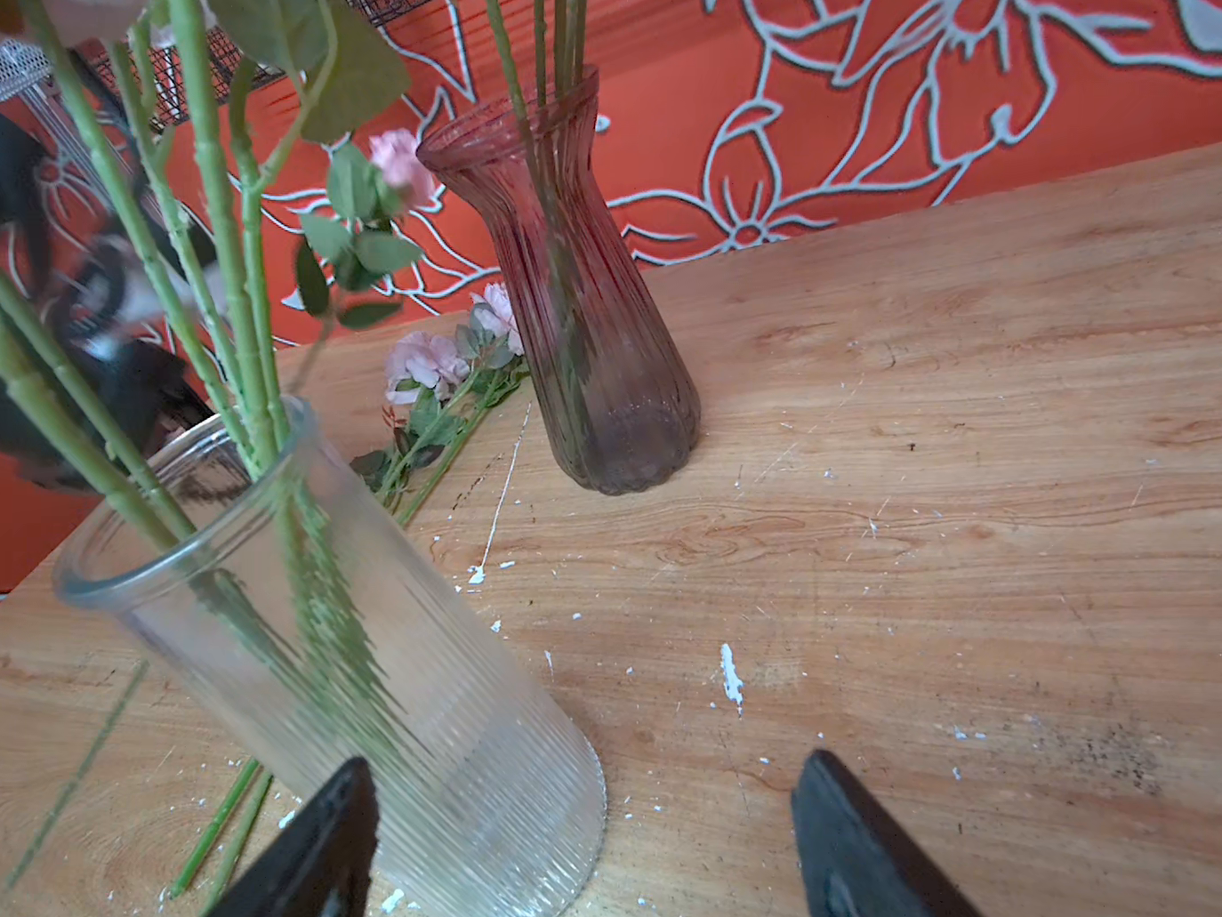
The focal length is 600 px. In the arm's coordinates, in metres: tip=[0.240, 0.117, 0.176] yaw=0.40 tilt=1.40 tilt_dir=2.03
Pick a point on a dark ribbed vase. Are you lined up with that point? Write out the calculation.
Dark ribbed vase: at (589, 341)
Going straight down, the gripper lands: below the picture
Error right in the picture ≈ -0.019 m
Error up in the picture ≈ 0.258 m
Picture right, in the arm's axes = (cos(yaw), sin(yaw)) = (cos(0.40), sin(0.40)) = (0.921, 0.389)
Picture up, in the arm's axes = (-sin(yaw), cos(yaw)) = (-0.389, 0.921)
Move = error right × picture right + error up × picture up = -0.019 × (0.921, 0.389) + 0.258 × (-0.389, 0.921) = (-0.118, 0.230) m
New position = tip + move = (0.240, 0.117) + (-0.118, 0.230) = (0.122, 0.347) m
Distance to move = √((-0.118)² + 0.230²) = 0.259 m
Lined up (within 0.02 m)? 0.259 ≥ 0.02, so no
